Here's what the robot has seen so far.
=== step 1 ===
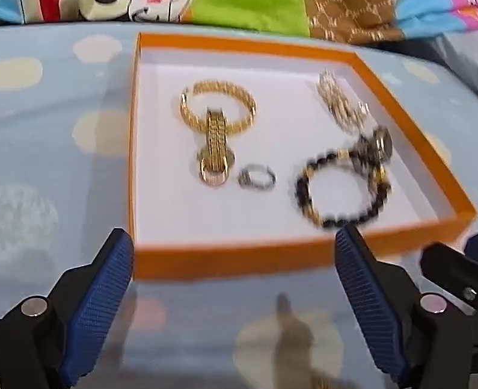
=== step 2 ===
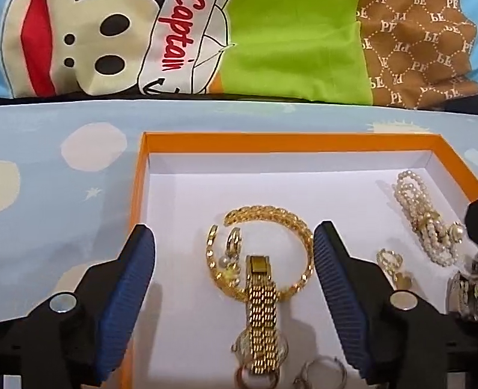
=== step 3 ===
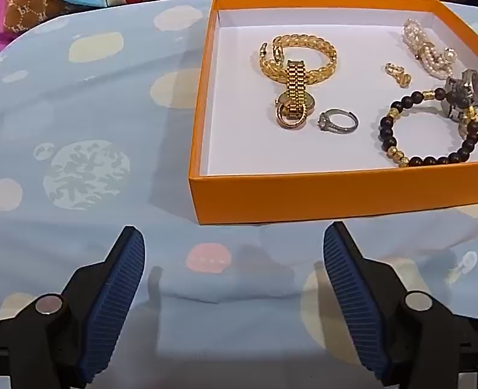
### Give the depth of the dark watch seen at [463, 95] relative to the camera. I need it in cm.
20.6 cm

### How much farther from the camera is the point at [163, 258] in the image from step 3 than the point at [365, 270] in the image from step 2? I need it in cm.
6.5 cm

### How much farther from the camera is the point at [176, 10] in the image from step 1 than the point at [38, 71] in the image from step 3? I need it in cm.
9.3 cm

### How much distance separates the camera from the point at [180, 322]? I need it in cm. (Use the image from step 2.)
16.0 cm

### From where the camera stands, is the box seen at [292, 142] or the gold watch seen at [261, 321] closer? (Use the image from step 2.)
The gold watch

